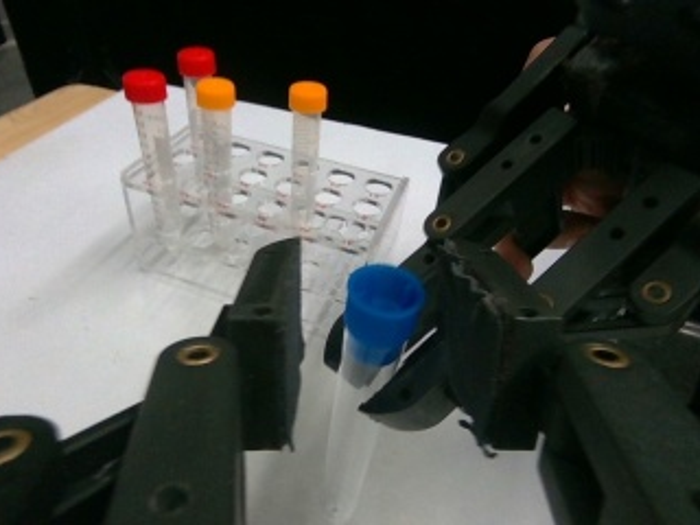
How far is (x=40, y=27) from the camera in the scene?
3.809ft

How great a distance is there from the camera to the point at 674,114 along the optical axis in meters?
0.114

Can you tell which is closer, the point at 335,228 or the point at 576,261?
the point at 576,261

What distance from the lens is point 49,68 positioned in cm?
123.9

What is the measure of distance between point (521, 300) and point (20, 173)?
1.417 feet

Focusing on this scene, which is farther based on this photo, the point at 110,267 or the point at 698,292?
the point at 110,267

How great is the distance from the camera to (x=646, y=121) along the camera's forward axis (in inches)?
4.70

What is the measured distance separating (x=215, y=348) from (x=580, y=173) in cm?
13.0

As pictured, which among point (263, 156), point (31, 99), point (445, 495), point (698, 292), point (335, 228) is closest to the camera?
point (698, 292)

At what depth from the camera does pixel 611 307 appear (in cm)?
10.6

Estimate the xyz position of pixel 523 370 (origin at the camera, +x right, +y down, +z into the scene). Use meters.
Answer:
(0.026, 0.016, 0.072)

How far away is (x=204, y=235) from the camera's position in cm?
28.3

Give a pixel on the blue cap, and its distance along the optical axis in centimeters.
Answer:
(383, 307), 10.3 centimeters

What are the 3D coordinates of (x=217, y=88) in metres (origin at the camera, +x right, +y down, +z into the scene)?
(-0.072, -0.094, 0.252)

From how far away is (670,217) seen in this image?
0.355 ft

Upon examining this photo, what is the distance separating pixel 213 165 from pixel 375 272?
0.203m

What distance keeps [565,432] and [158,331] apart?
252 millimetres

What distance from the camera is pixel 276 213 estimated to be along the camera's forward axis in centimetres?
26.4

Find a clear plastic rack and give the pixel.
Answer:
[346,191]
